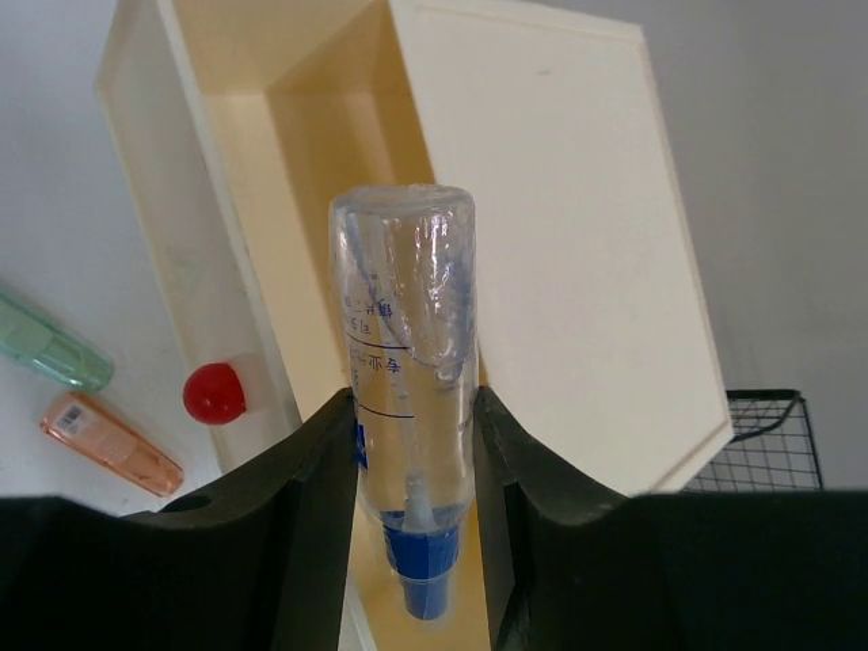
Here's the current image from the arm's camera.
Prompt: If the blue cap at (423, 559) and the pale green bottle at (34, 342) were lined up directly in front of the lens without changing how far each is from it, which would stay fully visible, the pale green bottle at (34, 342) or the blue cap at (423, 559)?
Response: The blue cap

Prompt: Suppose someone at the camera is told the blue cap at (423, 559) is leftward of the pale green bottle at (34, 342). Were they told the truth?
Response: No

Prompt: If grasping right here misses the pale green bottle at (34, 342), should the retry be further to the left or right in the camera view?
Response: Left

